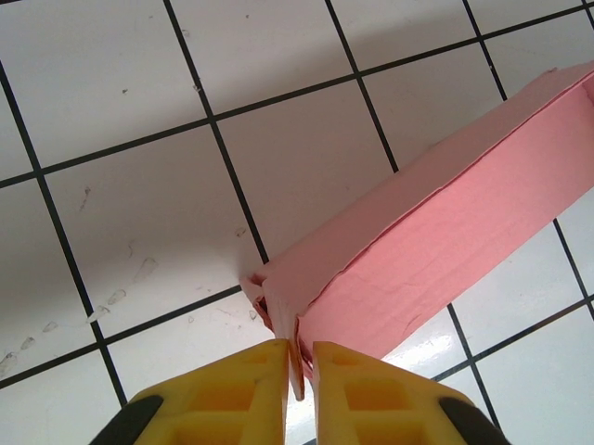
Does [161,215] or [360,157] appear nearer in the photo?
[161,215]

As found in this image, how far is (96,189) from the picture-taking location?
0.206 metres

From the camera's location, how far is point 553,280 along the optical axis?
252mm

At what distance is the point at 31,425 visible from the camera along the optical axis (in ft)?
0.620

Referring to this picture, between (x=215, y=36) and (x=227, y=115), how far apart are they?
0.167 feet

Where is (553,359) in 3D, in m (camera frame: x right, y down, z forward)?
(0.175, 0.091, 0.246)

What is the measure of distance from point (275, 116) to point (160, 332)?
0.144 metres

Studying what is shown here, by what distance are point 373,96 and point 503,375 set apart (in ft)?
0.663

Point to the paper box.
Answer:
(436, 250)

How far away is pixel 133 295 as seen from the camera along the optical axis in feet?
0.669

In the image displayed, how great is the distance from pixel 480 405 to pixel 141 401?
0.240m

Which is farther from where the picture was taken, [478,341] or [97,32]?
[478,341]

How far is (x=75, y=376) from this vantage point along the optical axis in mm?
195

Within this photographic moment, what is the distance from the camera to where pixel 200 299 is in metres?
0.210

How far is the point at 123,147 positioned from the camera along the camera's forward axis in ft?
0.691

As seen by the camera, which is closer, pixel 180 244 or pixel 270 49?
pixel 180 244

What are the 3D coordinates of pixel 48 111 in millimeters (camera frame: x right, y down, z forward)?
(-139, -64, 205)

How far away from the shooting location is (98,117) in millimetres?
210
